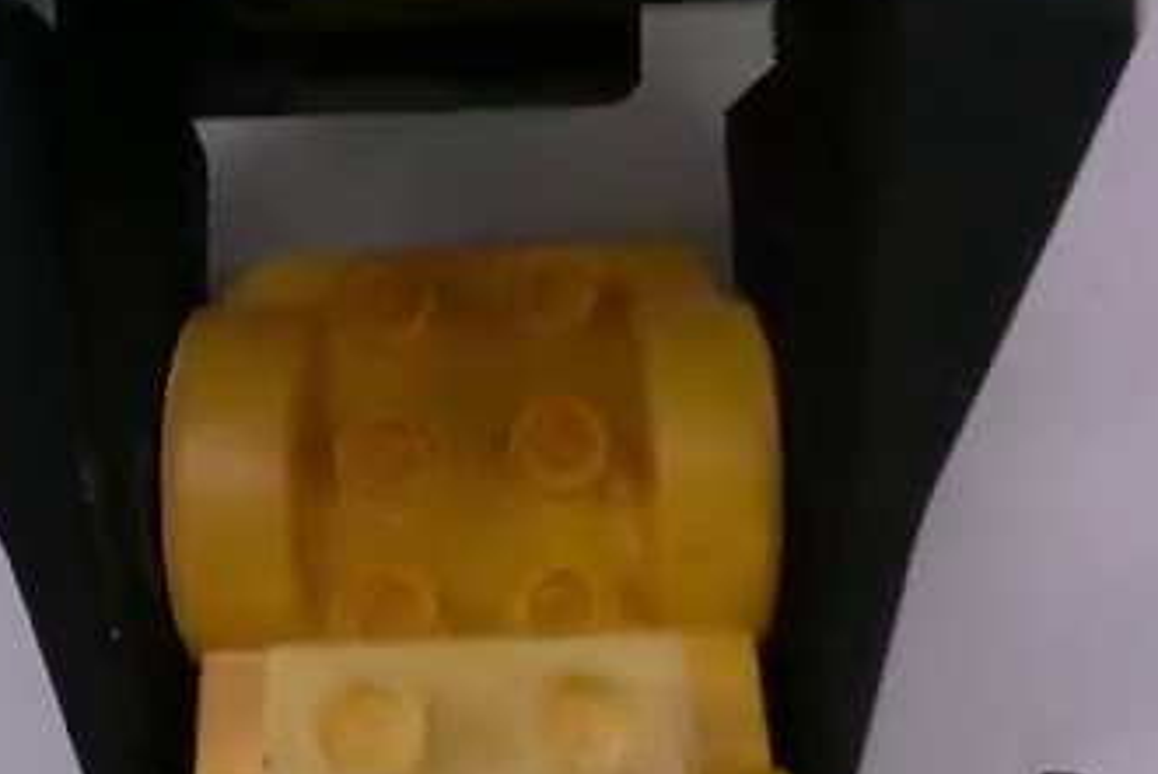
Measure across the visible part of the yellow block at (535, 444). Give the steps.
Real span ≈ 5.0 cm
Endpoints: (162, 457), (774, 437)
Span in pixels = √((774 - 162)² + (457 - 437)²) = 612 px
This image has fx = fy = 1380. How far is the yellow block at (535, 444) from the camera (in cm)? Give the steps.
Distance from the camera = focal length · real span / span in pixels = 1380 · 5.0 / 612 = 11.3 cm
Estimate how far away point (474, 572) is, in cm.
11.6
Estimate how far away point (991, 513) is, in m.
0.15
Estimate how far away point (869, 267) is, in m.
0.11
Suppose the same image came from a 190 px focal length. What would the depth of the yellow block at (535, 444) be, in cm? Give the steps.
Distance from the camera = focal length · real span / span in pixels = 190 · 5.0 / 612 = 1.6 cm
